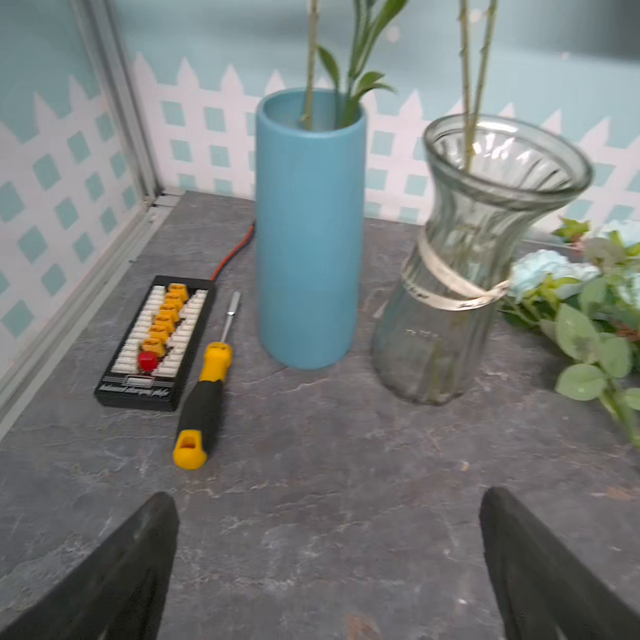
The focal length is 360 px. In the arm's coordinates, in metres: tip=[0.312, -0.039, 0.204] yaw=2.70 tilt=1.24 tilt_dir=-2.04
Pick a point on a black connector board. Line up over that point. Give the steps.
Black connector board: at (153, 343)
Spot straight below the gripper: (308, 612)
Error right in the image ~ -0.151 m
Error up in the image ~ 0.181 m
Image right, in the arm's axes = (cos(yaw), sin(yaw)) = (cos(2.70), sin(2.70)) = (-0.904, 0.427)
Image up, in the arm's axes = (-sin(yaw), cos(yaw)) = (-0.427, -0.904)
Move = error right * image right + error up * image up = -0.151 * (-0.904, 0.427) + 0.181 * (-0.427, -0.904) = (0.059, -0.228) m
Goal = tip + move = (0.312, -0.039) + (0.059, -0.228) = (0.371, -0.267) m
Distance to move = sqrt(0.059**2 + (-0.228)**2) = 0.236 m
Lined up to begin with (within 0.02 m)? 0.236 >= 0.02, so no
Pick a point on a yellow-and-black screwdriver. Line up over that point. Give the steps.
Yellow-and-black screwdriver: at (201, 399)
Spot straight below the gripper: (308, 612)
Error right in the image ~ -0.093 m
Error up in the image ~ 0.127 m
Image right, in the arm's axes = (cos(yaw), sin(yaw)) = (cos(2.70), sin(2.70)) = (-0.904, 0.427)
Image up, in the arm's axes = (-sin(yaw), cos(yaw)) = (-0.427, -0.904)
Move = error right * image right + error up * image up = -0.093 * (-0.904, 0.427) + 0.127 * (-0.427, -0.904) = (0.030, -0.155) m
Goal = tip + move = (0.312, -0.039) + (0.030, -0.155) = (0.342, -0.194) m
Distance to move = sqrt(0.030**2 + (-0.155)**2) = 0.158 m
Lined up to begin with (within 0.02 m)? 0.158 >= 0.02, so no
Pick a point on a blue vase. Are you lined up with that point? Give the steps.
Blue vase: at (309, 232)
Spot straight below the gripper: (308, 612)
Error right in the image ~ -0.010 m
Error up in the image ~ 0.175 m
Image right, in the arm's axes = (cos(yaw), sin(yaw)) = (cos(2.70), sin(2.70)) = (-0.904, 0.427)
Image up, in the arm's axes = (-sin(yaw), cos(yaw)) = (-0.427, -0.904)
Move = error right * image right + error up * image up = -0.010 * (-0.904, 0.427) + 0.175 * (-0.427, -0.904) = (-0.066, -0.162) m
Goal = tip + move = (0.312, -0.039) + (-0.066, -0.162) = (0.246, -0.201) m
Distance to move = sqrt((-0.066)**2 + (-0.162)**2) = 0.175 m
Lined up (within 0.02 m)? 0.175 >= 0.02, so no
